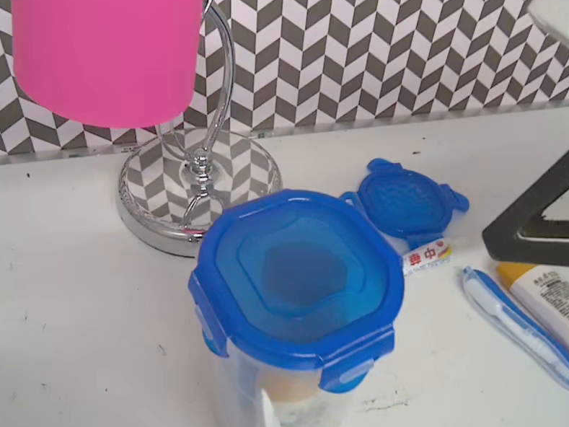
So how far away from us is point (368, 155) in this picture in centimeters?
50.3 cm
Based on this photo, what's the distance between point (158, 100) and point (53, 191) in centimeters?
24.4 cm
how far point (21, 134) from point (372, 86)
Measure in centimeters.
37.0 cm
